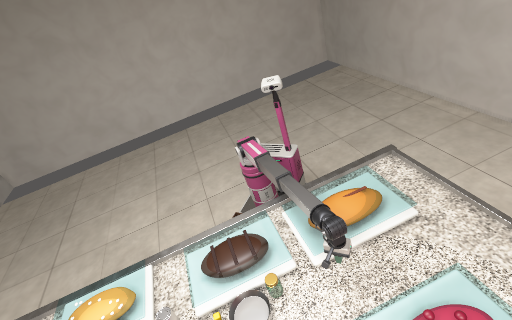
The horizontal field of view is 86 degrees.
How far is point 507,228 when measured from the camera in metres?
1.167

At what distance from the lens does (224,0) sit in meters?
4.609

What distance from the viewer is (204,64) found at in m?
4.994

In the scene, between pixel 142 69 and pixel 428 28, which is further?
pixel 142 69

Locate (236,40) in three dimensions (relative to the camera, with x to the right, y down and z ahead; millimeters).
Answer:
(-350, -2147, 4975)

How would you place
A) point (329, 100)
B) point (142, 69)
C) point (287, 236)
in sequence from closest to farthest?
point (287, 236), point (329, 100), point (142, 69)

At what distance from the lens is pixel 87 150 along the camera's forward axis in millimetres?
5046

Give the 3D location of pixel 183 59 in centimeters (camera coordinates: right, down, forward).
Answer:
(-126.7, -175.6, 483.9)

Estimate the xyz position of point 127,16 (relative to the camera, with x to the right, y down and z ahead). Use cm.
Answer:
(-198.7, -221.9, 428.2)

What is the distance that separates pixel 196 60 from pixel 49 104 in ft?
8.183

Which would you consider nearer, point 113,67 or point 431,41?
point 431,41

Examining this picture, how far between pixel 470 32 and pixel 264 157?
9.146 feet

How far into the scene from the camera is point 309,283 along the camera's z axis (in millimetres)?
1210

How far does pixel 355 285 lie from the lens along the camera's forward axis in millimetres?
1151

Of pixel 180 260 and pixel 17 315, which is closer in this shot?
pixel 180 260

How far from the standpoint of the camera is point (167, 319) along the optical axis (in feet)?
3.769

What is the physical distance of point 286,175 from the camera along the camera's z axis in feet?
4.625

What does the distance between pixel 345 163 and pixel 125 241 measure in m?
2.558

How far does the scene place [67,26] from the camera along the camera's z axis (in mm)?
4102

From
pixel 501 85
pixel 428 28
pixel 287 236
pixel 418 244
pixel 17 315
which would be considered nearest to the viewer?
pixel 418 244

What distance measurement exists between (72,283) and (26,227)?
1710mm

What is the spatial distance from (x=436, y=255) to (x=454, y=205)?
310 millimetres

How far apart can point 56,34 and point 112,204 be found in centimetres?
270.5
